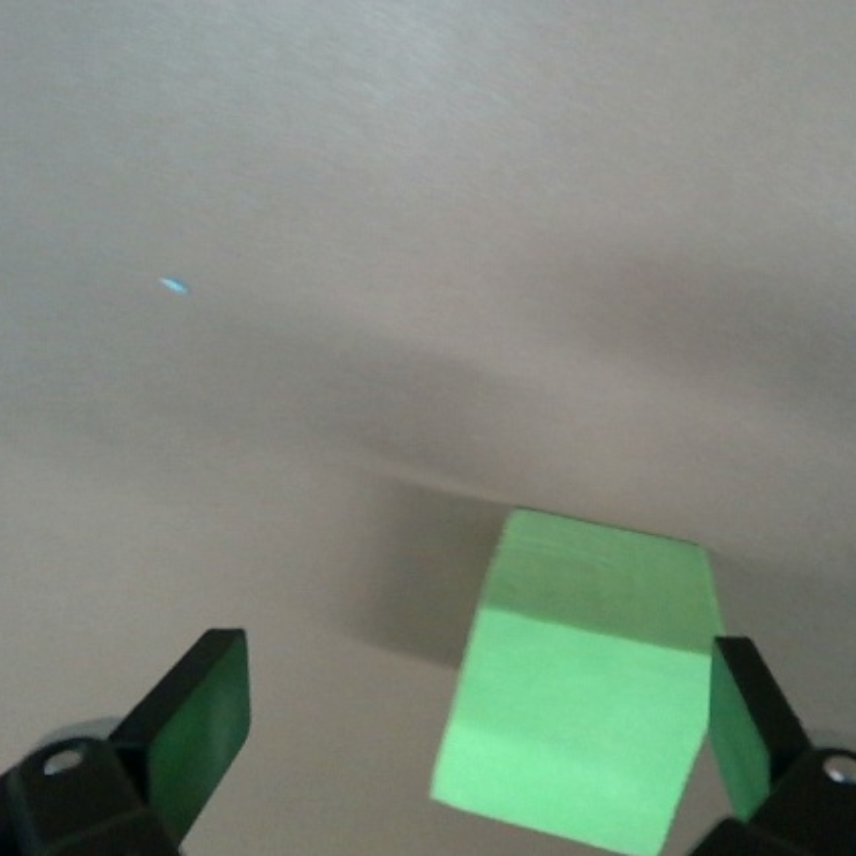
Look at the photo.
lateral correction for the green block located at <585, 682> = right: 23 mm
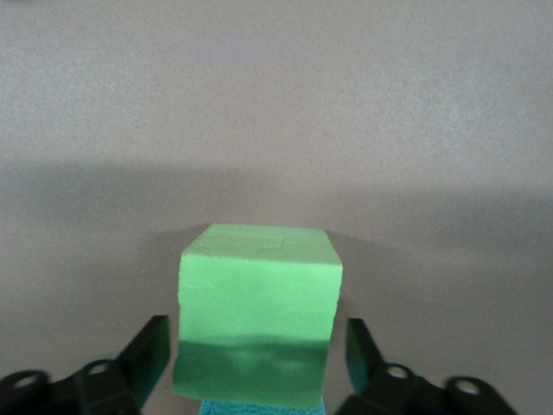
lateral correction for the green block located at <258, 298> = right: 3 mm
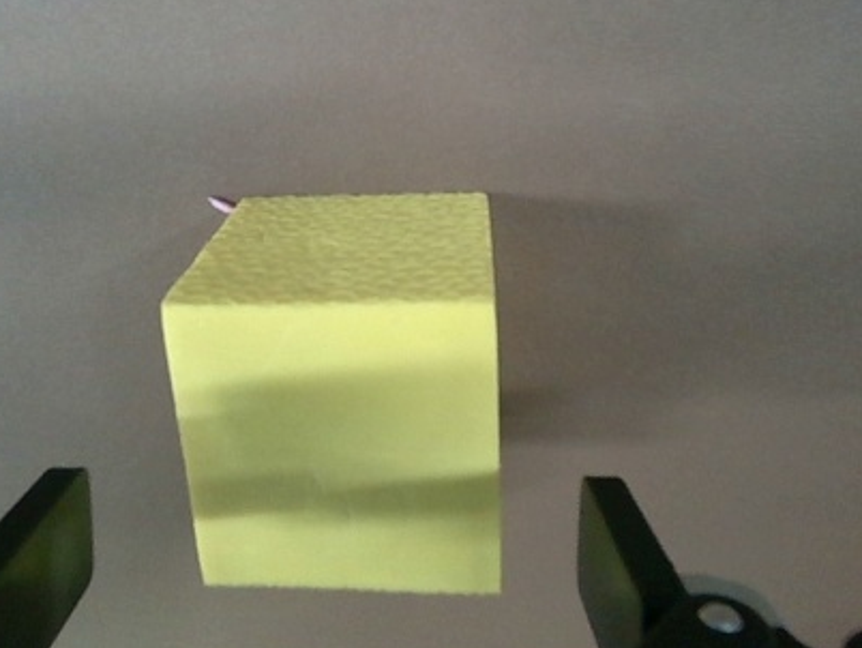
lateral correction for the yellow block located at <342, 400> = right: 2 mm
